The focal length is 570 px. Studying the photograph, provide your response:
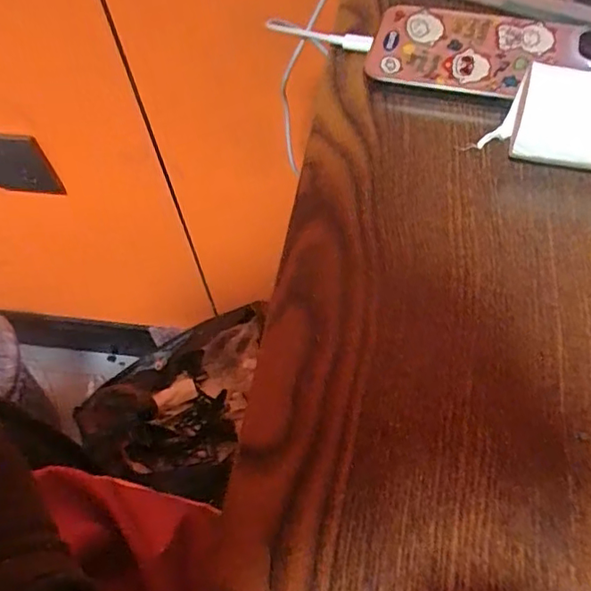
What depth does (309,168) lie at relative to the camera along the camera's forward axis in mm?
285

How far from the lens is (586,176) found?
26.7 centimetres

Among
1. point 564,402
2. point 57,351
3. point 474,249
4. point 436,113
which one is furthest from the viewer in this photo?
point 57,351

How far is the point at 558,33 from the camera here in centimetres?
31.0

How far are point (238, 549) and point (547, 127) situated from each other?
221 millimetres

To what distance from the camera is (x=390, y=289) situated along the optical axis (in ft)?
0.80

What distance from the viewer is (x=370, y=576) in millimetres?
187

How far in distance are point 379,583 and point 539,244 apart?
0.522 feet

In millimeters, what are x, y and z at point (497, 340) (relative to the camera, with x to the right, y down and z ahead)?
(83, 19, 229)

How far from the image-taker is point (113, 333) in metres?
1.03

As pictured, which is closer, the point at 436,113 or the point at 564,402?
the point at 564,402

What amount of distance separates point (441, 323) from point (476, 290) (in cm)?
2.3

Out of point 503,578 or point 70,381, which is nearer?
point 503,578

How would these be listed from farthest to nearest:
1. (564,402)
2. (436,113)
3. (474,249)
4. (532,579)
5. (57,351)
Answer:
(57,351) > (436,113) > (474,249) > (564,402) > (532,579)

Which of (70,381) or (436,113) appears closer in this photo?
(436,113)

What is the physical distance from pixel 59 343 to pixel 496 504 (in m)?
1.03

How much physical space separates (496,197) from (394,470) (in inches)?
5.53

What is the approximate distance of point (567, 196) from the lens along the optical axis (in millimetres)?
264

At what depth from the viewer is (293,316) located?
24.0 centimetres

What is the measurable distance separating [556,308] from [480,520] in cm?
9.5

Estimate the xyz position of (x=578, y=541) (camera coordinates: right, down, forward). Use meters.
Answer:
(0.096, 0.083, 0.186)

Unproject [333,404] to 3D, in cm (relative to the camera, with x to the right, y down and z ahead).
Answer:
(1.5, 4.2, 21.9)

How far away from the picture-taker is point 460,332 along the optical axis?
231mm
